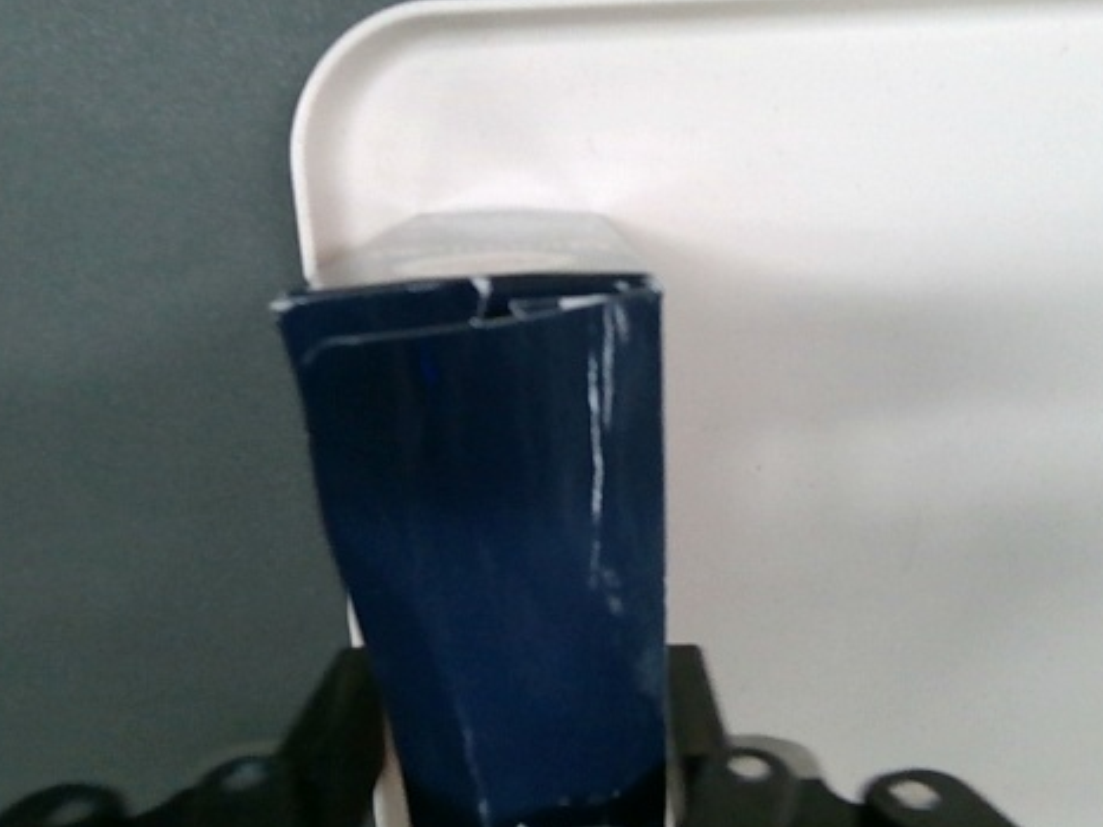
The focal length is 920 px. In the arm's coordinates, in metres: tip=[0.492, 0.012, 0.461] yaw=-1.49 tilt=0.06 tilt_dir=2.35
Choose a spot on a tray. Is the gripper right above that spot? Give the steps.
Tray: pixel (983, 232)
Spot straight below the gripper: (510, 674)
Offset right in the picture ≈ 0.098 m
Offset up in the picture ≈ 0.074 m
Picture right, in the arm's axes = (cos(yaw), sin(yaw)) = (cos(-1.49), sin(-1.49)) = (0.081, -0.997)
Picture up, in the arm's axes = (-sin(yaw), cos(yaw)) = (0.997, 0.081)
Move = offset right × picture right + offset up × picture up = 0.098 × (0.081, -0.997) + 0.074 × (0.997, 0.081) = (0.082, -0.092) m
Target = tip + move = (0.492, 0.012) + (0.082, -0.092) = (0.574, -0.080) m
Distance to move = √(0.082² + (-0.092)²) = 0.123 m
Lined up (within 0.02 m)? 0.123 ≥ 0.02, so no
